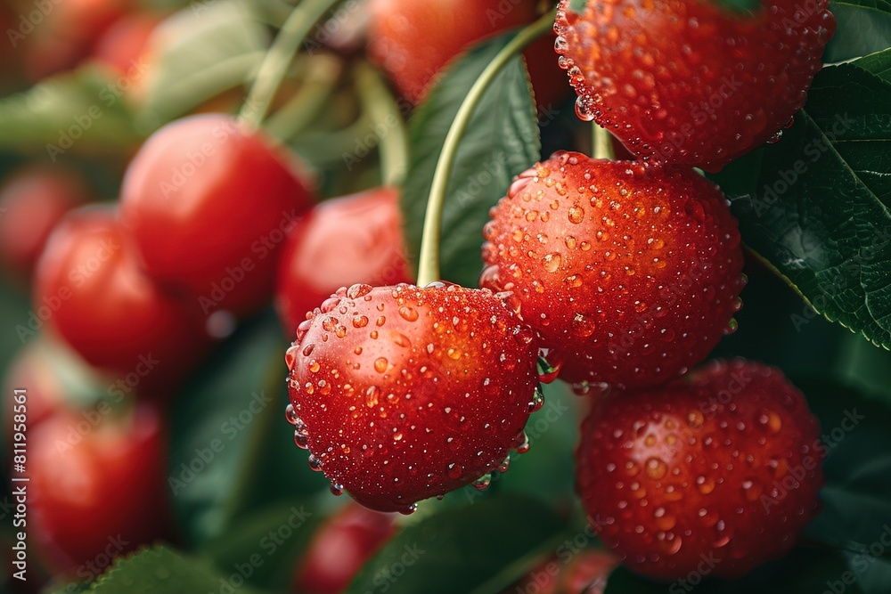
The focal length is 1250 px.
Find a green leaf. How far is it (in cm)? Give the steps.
Position in the image: (475, 158)
Opposite edges: (443, 278), (502, 36)
Apparent span = sqrt((502 - 443)^2 + (278 - 36)^2) = 249 px
Real span ≈ 2.6 cm
Distance = focal length * real span / apparent span = 1250 * 2.6 / 249 = 13.1 cm
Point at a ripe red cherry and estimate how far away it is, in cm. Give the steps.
Position in the image: (617, 266)
Opposite edges: (491, 213), (731, 316)
Apparent span = sqrt((731 - 491)^2 + (316 - 213)^2) = 261 px
Real span ≈ 2.2 cm
Distance = focal length * real span / apparent span = 1250 * 2.2 / 261 = 10.5 cm
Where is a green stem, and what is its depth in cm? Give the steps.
Position in the image: (453, 146)
Opposite edges: (418, 285), (554, 10)
Apparent span = sqrt((554 - 418)^2 + (285 - 10)^2) = 307 px
Real span ≈ 2.9 cm
Distance = focal length * real span / apparent span = 1250 * 2.9 / 307 = 11.8 cm
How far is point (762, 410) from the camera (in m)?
0.12
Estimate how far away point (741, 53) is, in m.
0.10
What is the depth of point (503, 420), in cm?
10.5
